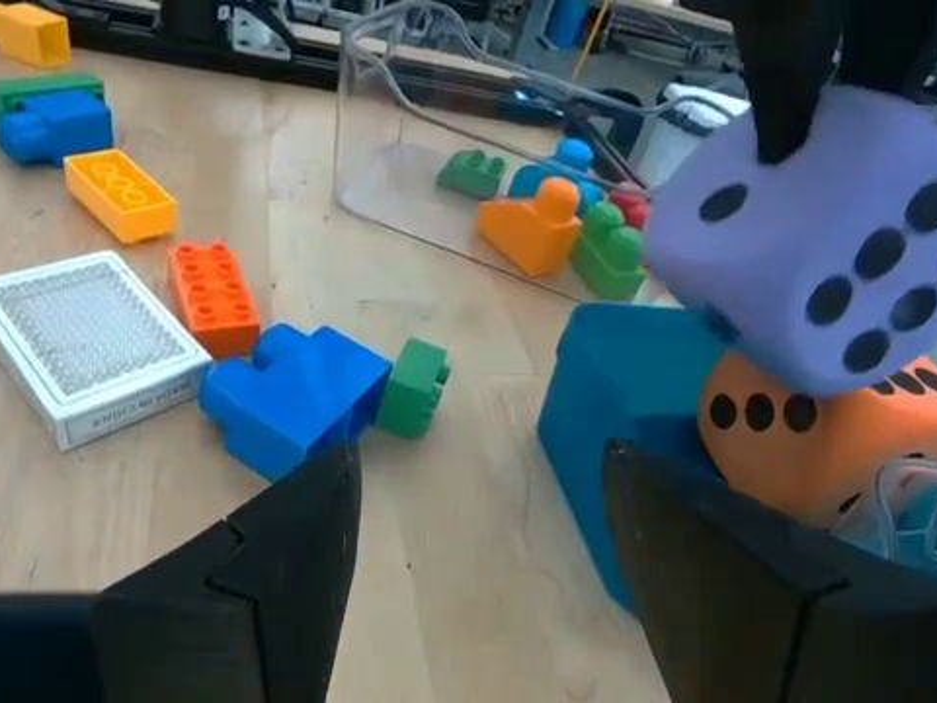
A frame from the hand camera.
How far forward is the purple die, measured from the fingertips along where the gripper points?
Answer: 3.4 inches
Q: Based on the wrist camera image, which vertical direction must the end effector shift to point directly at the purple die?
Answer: Up
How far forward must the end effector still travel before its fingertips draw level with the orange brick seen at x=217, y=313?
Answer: 7.2 inches
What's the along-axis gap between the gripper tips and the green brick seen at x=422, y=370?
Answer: 6.4 inches
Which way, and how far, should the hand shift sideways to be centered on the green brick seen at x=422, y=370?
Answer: 0.4 inches left
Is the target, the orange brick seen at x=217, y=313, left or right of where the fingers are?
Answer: Left
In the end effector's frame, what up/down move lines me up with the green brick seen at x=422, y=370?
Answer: 1.9 inches down
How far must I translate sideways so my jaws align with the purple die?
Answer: 4.3 inches right
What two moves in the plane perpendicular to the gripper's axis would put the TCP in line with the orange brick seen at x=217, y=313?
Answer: 4.1 inches left; 1.1 inches down
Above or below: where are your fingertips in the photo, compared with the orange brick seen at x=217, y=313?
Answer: Below
